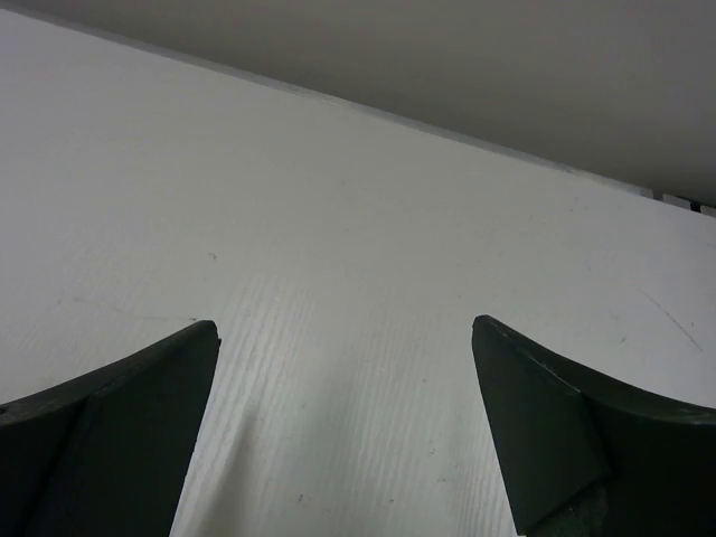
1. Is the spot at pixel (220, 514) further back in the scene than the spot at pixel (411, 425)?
nope
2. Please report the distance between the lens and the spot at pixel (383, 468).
Maybe 20.0 cm.
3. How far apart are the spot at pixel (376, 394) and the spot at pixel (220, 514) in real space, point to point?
It comes to 8.5 cm.
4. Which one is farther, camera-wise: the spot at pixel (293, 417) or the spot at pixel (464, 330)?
It's the spot at pixel (464, 330).
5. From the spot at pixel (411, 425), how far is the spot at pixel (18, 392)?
That's roughly 17.7 cm.
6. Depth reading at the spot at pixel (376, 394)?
Looks like 21.6 cm.
